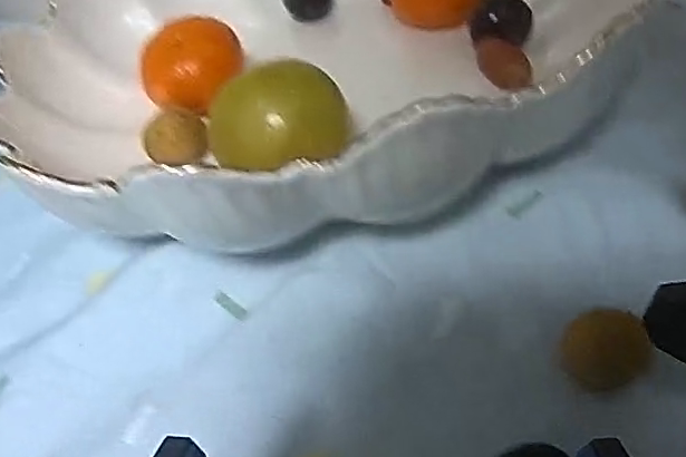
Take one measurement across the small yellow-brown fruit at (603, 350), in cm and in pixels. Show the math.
True size ≈ 2.3 cm
Edge pixels: (584, 311), (623, 388)
Size in the image = √((623 - 584)² + (388 - 311)²) = 86 px
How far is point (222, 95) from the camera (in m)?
0.216
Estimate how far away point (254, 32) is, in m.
0.332
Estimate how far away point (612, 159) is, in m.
0.232
